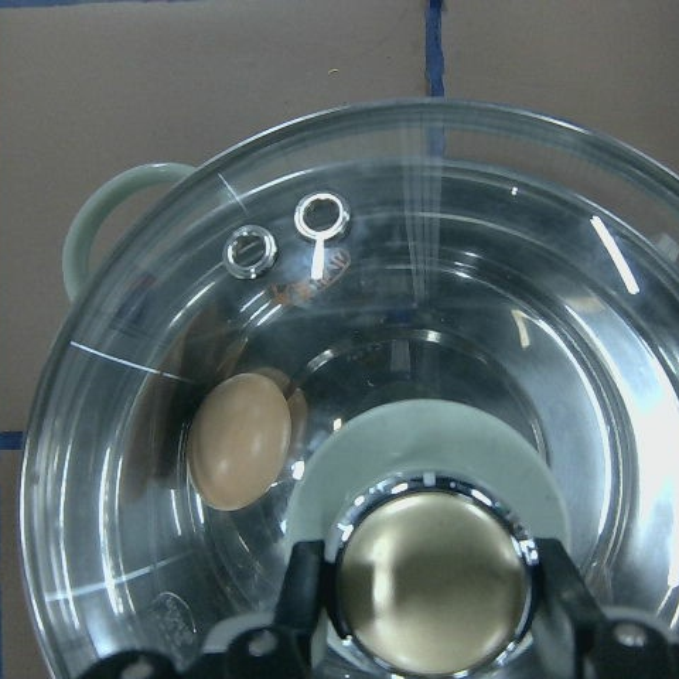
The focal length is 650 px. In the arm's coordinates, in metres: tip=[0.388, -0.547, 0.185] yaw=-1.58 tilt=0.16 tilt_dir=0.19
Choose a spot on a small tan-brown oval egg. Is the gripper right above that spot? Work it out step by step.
Small tan-brown oval egg: at (239, 432)
Spot straight below the gripper: (426, 581)
Offset right in the picture ≈ -0.071 m
Offset up in the picture ≈ 0.029 m
Picture right, in the arm's axes = (cos(yaw), sin(yaw)) = (cos(-1.58), sin(-1.58)) = (-0.009, -1.000)
Picture up, in the arm's axes = (-sin(yaw), cos(yaw)) = (1.000, -0.009)
Move = offset right * picture right + offset up * picture up = -0.071 * (-0.009, -1.000) + 0.029 * (1.000, -0.009) = (0.030, 0.071) m
New position = tip + move = (0.388, -0.547) + (0.030, 0.071) = (0.418, -0.476) m
Length of the move = sqrt(0.030^2 + 0.071^2) = 0.077 m
Lined up (within 0.02 m)? 0.077 >= 0.02, so no
